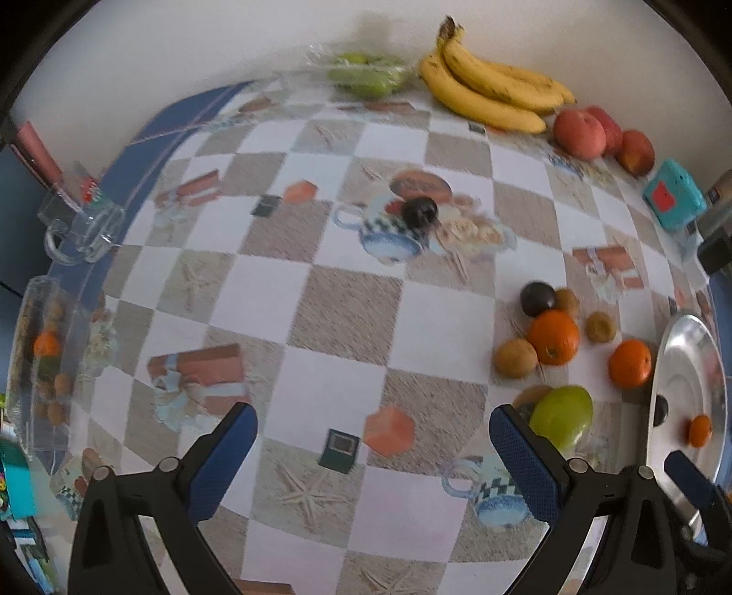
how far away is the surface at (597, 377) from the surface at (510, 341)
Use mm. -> 97 millimetres
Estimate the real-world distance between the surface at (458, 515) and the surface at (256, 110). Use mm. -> 492 millimetres
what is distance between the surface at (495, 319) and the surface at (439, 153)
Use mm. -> 173 millimetres
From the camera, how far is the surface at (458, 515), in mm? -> 139 millimetres
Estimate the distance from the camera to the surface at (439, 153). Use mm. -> 234 millimetres
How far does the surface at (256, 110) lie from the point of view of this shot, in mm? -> 286 millimetres
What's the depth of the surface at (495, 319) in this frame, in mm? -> 182 millimetres
